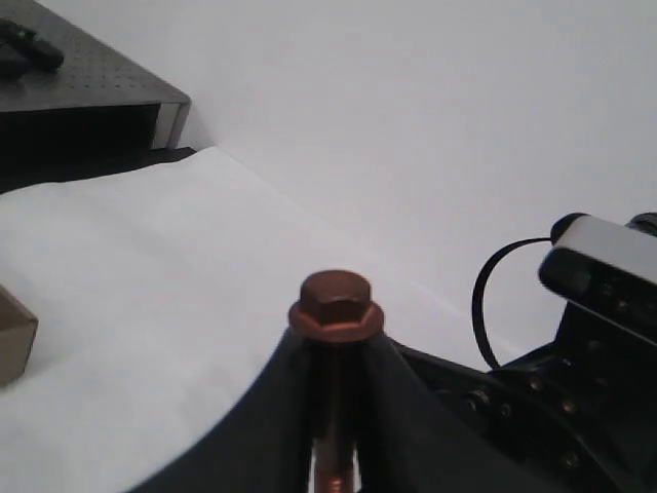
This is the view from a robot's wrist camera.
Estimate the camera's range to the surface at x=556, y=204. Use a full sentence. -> From where the picture was taken, the surface at x=556, y=204 is about 58.1 cm away.
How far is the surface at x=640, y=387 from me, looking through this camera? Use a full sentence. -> The range from the camera to the surface at x=640, y=387 is 17.5 cm.
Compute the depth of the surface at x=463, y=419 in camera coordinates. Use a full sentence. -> The depth of the surface at x=463, y=419 is 16.9 cm.
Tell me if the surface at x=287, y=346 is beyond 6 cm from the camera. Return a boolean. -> true
